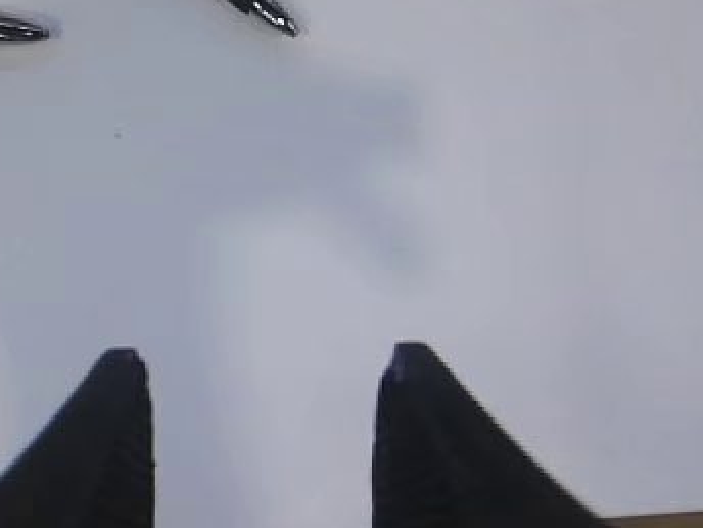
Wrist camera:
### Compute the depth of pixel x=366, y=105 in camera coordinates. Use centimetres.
about 31.6cm

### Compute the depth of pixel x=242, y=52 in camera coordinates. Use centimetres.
about 31.3cm

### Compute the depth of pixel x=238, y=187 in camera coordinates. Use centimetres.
about 31.5cm

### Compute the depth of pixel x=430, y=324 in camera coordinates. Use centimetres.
about 32.0cm

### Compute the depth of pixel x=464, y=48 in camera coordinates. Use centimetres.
about 31.6cm

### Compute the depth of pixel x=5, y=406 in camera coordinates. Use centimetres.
about 31.6cm

